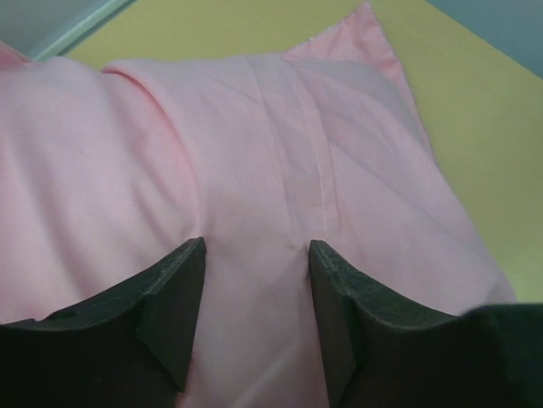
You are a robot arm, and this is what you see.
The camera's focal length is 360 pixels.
[INFO] the surface at [188, 95] → the fabric located at [278, 147] length (mm): 54
[INFO] the surface at [99, 196] → the surface at [466, 200] length (mm): 307
[INFO] the surface at [397, 218] → the surface at [224, 270] length (mm): 81
